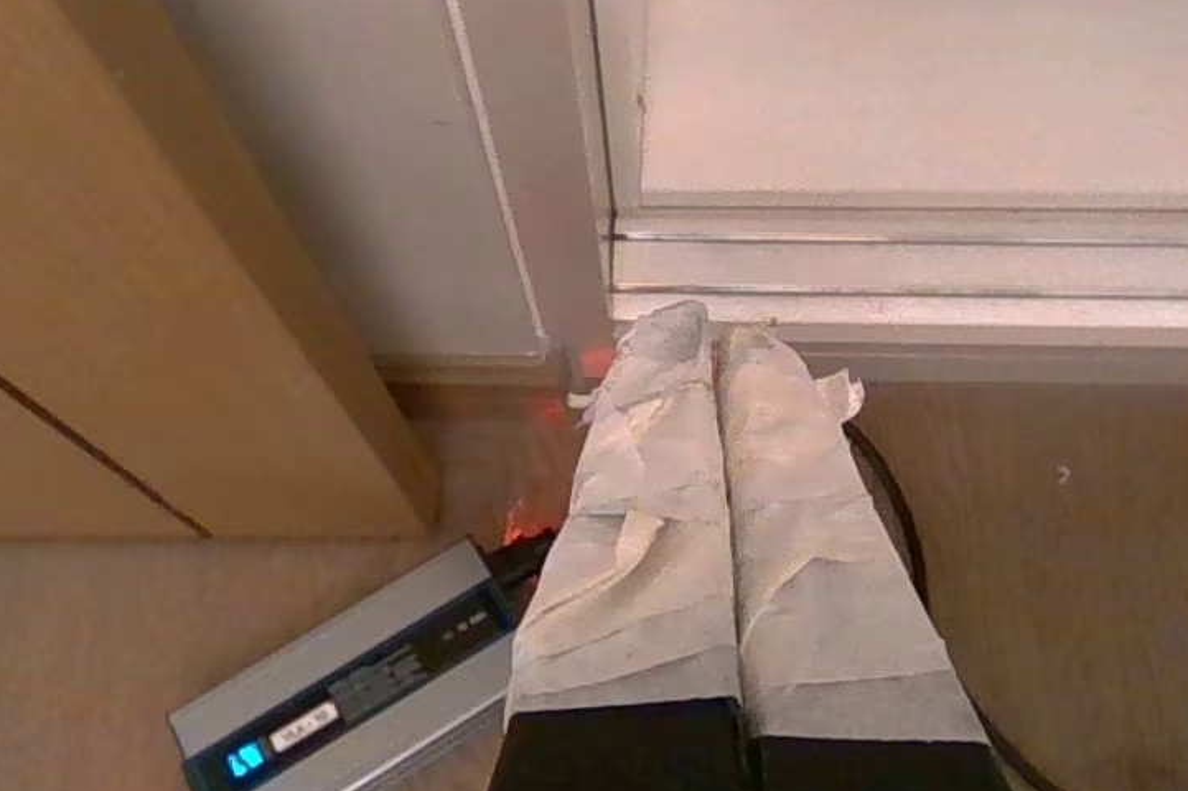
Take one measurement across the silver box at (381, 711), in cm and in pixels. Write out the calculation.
Actual span ≈ 9.6 cm
Edges: (327, 621), (414, 767)
Span in pixels = √((414 − 327)² + (767 − 621)²) = 170 px
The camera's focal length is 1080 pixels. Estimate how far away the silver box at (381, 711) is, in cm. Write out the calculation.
Distance = focal length × actual span / span in pixels = 1080 × 9.6 / 170 = 61.0 cm
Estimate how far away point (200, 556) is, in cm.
68.4
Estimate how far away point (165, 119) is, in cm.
32.6
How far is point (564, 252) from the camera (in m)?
0.589
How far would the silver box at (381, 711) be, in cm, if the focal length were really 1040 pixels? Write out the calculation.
Distance = focal length × actual span / span in pixels = 1040 × 9.6 / 170 = 58.7 cm
